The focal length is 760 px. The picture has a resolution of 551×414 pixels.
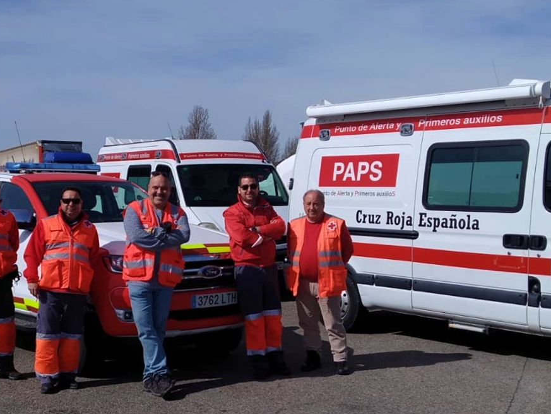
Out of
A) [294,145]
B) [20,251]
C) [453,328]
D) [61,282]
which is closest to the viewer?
[61,282]

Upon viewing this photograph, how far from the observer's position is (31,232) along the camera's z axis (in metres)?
6.93

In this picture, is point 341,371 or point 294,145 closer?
point 341,371

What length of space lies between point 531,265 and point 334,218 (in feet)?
6.05

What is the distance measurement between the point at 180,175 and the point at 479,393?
6634 millimetres

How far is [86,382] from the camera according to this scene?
664 centimetres

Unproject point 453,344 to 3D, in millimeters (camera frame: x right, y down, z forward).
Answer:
(1935, 1496, 8249)

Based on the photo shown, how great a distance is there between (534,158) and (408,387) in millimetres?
2436

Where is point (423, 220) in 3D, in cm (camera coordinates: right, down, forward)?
(153, 14, 785)

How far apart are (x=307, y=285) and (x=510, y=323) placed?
6.44 ft

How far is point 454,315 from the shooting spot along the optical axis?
7.61 metres

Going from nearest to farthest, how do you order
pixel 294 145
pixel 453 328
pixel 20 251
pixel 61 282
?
1. pixel 61 282
2. pixel 20 251
3. pixel 453 328
4. pixel 294 145

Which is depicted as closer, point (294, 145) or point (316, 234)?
point (316, 234)

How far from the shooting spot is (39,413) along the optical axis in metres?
5.74

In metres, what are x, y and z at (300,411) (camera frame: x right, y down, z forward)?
(0.19, 1.55, 5.76)

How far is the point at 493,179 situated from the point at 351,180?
5.80 ft

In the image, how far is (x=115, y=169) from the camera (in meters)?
13.8

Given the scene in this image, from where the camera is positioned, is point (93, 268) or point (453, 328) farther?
point (453, 328)

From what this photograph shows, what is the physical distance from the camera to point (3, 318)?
6.76 metres

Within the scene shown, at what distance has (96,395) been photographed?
6243mm

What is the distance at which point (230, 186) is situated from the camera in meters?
12.0

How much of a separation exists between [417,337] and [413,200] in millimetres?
1715

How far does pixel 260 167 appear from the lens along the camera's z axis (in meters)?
12.6
